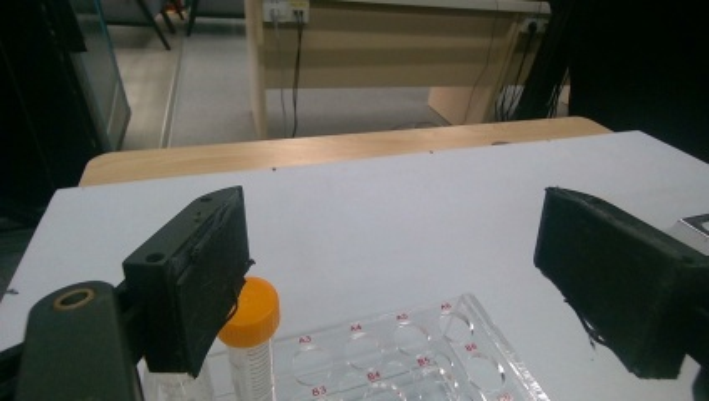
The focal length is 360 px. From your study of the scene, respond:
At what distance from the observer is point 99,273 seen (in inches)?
10.44

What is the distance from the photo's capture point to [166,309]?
63mm

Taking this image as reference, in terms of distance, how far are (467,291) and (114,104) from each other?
1.72m

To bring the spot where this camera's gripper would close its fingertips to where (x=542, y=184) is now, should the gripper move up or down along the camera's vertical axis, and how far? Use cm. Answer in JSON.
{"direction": "up", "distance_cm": 2.6}

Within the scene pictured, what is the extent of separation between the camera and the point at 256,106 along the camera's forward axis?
5.733 ft

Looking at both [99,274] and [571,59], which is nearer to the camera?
[99,274]

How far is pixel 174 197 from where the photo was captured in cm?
34.3

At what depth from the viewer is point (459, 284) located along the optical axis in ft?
0.96

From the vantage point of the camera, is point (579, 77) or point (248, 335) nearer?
point (248, 335)

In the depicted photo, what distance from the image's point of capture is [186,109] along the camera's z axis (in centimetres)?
209.9

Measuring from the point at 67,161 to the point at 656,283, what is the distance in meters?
1.50

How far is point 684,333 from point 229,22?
14.359 ft

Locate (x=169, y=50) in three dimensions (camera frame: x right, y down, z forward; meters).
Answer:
(-1.517, -1.232, 2.971)

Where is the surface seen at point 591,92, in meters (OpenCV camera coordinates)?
(0.882, -0.401, 1.341)

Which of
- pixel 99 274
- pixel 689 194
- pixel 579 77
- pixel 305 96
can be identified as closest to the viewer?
pixel 99 274

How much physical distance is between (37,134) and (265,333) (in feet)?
4.37

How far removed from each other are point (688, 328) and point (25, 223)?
1.53 metres

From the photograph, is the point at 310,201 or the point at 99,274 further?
the point at 310,201

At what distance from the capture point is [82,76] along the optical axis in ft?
3.81

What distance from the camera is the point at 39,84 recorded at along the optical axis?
40.39 inches

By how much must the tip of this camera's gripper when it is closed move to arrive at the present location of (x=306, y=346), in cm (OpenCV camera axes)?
(-3.0, 5.7, 4.7)

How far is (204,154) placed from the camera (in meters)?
0.45

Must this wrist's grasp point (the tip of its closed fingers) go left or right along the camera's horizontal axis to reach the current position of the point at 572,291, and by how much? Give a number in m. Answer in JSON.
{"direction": "right", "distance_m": 0.043}

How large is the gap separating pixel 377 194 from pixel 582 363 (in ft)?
0.73

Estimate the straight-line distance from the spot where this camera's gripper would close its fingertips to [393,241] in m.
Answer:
0.21

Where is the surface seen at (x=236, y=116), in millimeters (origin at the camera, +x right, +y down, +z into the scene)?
(-677, -486, 2091)

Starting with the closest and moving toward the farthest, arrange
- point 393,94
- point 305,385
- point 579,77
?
point 305,385 < point 579,77 < point 393,94
